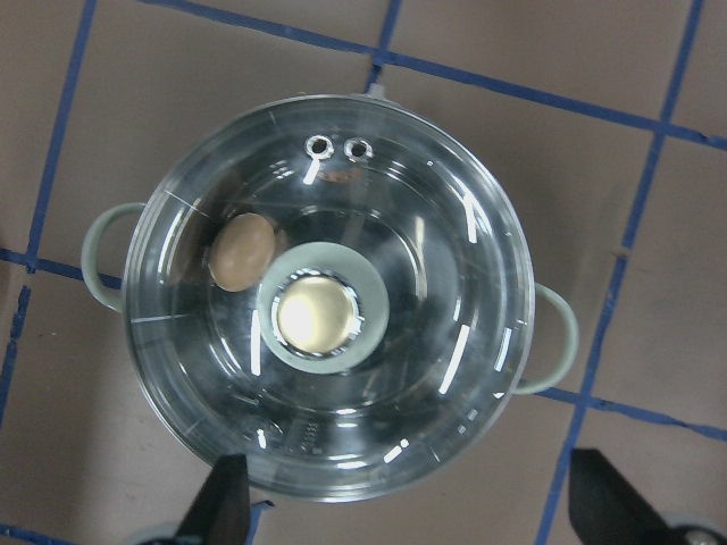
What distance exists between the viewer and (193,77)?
436 mm

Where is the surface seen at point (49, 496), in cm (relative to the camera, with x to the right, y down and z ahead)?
(-27.6, 19.6, 45.8)

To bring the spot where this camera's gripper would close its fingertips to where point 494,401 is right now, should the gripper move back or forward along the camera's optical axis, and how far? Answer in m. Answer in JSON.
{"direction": "forward", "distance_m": 0.152}

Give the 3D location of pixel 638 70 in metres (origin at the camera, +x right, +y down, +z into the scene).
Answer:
(0.223, -0.165, 0.430)

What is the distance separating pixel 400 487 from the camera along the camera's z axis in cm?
30.5

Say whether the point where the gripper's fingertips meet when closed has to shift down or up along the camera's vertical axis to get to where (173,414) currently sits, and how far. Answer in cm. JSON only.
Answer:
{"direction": "down", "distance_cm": 2.8}

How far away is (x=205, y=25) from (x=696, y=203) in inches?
16.98

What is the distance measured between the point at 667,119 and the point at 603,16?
99mm

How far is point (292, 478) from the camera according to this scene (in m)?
0.31

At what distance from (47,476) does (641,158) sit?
572mm

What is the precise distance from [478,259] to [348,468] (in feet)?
0.50

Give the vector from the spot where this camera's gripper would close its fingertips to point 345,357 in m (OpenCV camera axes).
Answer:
(-0.022, -0.016, 0.100)

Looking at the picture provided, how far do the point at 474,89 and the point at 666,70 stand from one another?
0.516ft

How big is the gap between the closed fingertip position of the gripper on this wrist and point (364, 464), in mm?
171

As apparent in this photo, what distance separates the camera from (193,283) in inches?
13.72

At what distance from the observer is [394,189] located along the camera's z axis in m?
0.39

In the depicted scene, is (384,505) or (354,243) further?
(384,505)

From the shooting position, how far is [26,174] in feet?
1.45

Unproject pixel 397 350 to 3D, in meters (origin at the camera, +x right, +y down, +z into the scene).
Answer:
(0.023, 0.059, 0.399)

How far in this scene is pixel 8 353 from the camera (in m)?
0.45

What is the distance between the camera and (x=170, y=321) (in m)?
0.33

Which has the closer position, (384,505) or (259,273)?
(259,273)

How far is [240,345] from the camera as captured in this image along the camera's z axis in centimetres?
37.8

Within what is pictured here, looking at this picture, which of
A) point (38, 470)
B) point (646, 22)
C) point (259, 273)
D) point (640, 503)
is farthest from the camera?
point (38, 470)

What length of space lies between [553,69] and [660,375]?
0.885ft

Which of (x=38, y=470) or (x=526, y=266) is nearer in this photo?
(x=526, y=266)

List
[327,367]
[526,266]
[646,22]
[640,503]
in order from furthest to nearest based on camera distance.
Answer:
[646,22] → [526,266] → [327,367] → [640,503]
